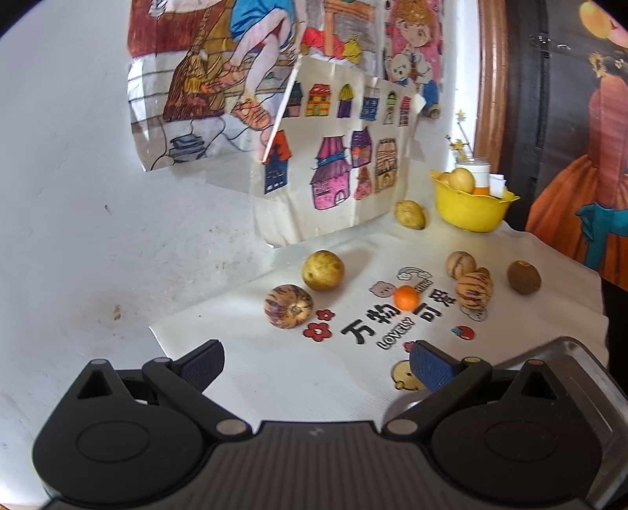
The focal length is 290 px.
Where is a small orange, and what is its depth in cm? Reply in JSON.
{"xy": [406, 297], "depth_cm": 35.2}
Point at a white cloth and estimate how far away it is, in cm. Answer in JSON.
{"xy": [550, 251], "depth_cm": 53.6}
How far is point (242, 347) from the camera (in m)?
0.297
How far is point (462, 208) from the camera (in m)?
0.549
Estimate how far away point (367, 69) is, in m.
0.382
